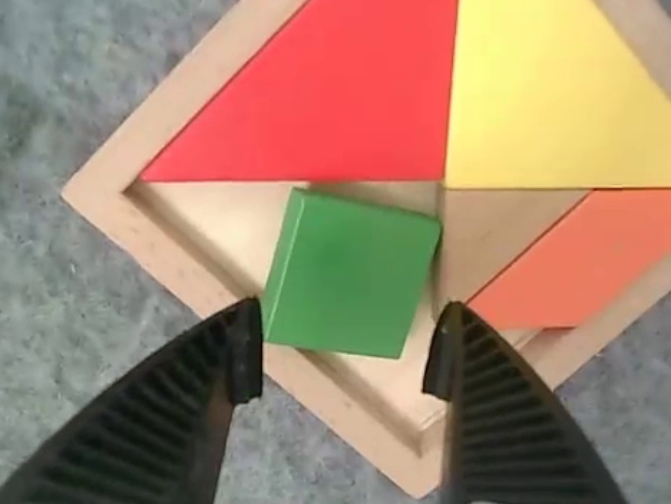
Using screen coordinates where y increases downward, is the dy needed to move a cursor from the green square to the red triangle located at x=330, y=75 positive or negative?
negative

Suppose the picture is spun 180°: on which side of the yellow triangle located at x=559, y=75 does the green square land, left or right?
right

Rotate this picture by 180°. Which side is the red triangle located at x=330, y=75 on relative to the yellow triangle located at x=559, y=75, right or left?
right

